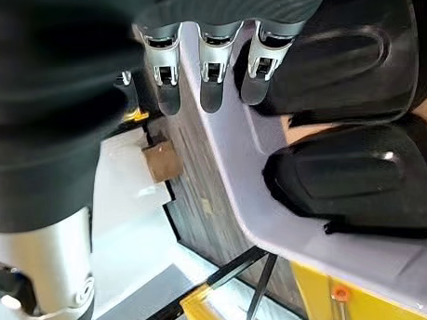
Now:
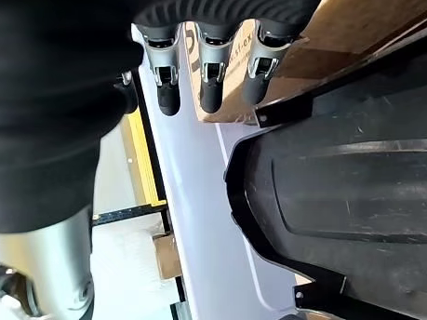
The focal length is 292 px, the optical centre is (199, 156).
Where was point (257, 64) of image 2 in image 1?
on the gripper
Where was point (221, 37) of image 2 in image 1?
on the gripper
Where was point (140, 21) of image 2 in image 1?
on the gripper
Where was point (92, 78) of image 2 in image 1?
on the gripper
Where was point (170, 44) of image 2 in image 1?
on the gripper
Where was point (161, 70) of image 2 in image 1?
on the gripper
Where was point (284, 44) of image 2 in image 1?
on the gripper
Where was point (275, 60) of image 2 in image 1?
on the gripper
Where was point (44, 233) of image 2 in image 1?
on the gripper
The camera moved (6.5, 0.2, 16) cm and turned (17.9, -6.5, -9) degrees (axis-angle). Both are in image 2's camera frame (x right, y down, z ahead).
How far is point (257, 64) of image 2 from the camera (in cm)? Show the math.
Match in image 1: it moves with the camera, so can't triangulate
Depth by eye ≈ 14.0 cm
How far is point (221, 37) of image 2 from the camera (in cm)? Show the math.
Match in image 1: it moves with the camera, so can't triangulate
Depth by eye ≈ 13.0 cm
